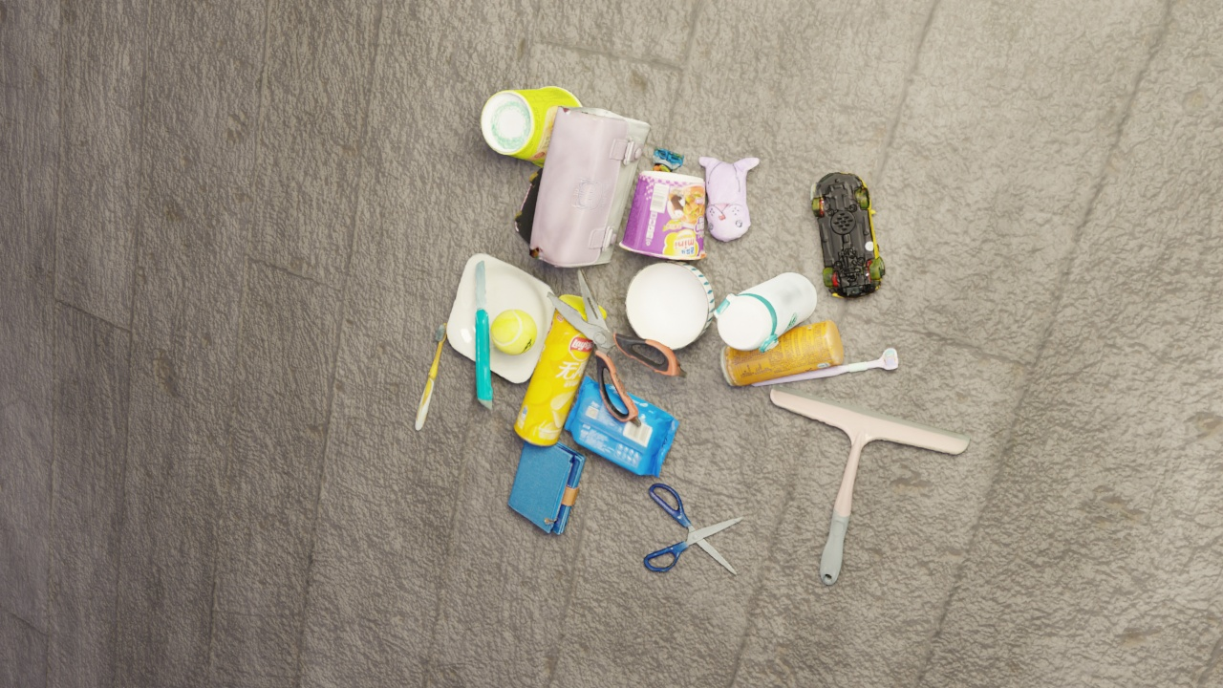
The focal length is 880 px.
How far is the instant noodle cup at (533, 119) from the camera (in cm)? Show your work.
Edge pixels: (483, 106), (581, 106)
Actual size across the view ≈ 13.0 cm
Size in the image = 581 - 483 = 98 px
Depth = focal length * actual size / size in the image = 880 * 13.0 / 98 = 116.7 cm
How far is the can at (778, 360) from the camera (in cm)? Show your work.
Edge pixels: (721, 368), (841, 340)
Actual size across the view ≈ 15.5 cm
Size in the image = sqrt((841 - 721)^2 + (368 - 340)^2) = 123 px
Depth = focal length * actual size / size in the image = 880 * 15.5 / 123 = 110.9 cm
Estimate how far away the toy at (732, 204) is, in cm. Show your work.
Edge pixels: (728, 162), (728, 241)
Actual size across the view ≈ 10.0 cm
Size in the image = 241 - 162 = 79 px
Depth = focal length * actual size / size in the image = 880 * 10.0 / 79 = 111.4 cm
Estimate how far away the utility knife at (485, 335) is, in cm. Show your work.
Edge pixels: (478, 262), (485, 406)
Actual size across the view ≈ 21.2 cm
Size in the image = sqrt((485 - 478)^2 + (406 - 262)^2) = 144 px
Depth = focal length * actual size / size in the image = 880 * 21.2 / 144 = 129.6 cm
